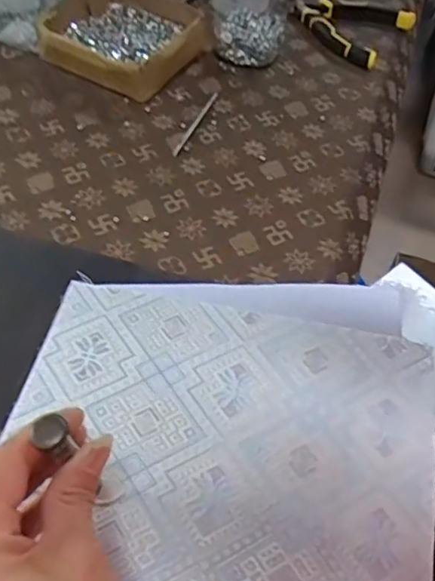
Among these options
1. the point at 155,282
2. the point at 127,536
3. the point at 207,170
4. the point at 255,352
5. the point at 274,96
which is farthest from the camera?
the point at 274,96

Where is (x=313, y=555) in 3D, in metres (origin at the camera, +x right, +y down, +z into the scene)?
(0.055, 0.152, 0.320)

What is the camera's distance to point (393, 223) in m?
1.509

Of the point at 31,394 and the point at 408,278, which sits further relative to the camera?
the point at 408,278

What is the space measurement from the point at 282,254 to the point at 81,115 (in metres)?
0.245

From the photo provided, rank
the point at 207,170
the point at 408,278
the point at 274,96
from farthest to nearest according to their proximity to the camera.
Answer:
1. the point at 408,278
2. the point at 274,96
3. the point at 207,170

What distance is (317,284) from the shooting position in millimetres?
435

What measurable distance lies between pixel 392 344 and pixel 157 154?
10.66 inches

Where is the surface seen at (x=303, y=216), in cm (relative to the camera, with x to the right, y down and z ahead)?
(7.3, -6.3, 48.9)

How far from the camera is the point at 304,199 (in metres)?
0.500

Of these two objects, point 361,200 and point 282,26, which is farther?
point 282,26

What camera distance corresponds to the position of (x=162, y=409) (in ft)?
1.205

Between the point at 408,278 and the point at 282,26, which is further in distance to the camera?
the point at 408,278

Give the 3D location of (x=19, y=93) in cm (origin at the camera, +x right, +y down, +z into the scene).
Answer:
(-18.9, -18.8, 56.9)

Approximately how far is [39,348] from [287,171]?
26.6 centimetres

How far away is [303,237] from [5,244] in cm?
23.5

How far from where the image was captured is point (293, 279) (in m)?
0.447

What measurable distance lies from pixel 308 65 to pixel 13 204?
338mm

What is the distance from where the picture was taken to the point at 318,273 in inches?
17.80

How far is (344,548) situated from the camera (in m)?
0.324

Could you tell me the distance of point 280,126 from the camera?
1.816 ft

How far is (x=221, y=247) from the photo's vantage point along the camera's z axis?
46.6cm

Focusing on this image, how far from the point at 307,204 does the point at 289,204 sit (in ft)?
0.052
